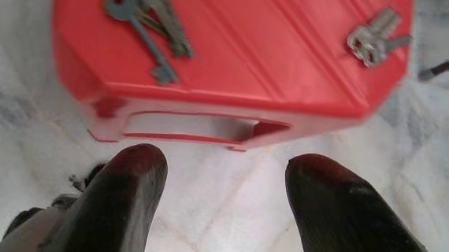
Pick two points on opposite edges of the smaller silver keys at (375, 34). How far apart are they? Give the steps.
True size ≈ 2.9 cm
Opposite edges: (368, 23), (389, 55)
Size in pixels = √((389 - 368)² + (55 - 23)²) = 38 px
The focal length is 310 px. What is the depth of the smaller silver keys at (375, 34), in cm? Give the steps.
Distance from the camera = focal length · true size / size in pixels = 310 · 2.9 / 38 = 23.7 cm
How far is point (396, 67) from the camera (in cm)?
23.8
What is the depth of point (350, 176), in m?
0.077
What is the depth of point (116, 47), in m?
0.197
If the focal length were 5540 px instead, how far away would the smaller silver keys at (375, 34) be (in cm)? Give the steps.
Distance from the camera = focal length · true size / size in pixels = 5540 · 2.9 / 38 = 422.8 cm
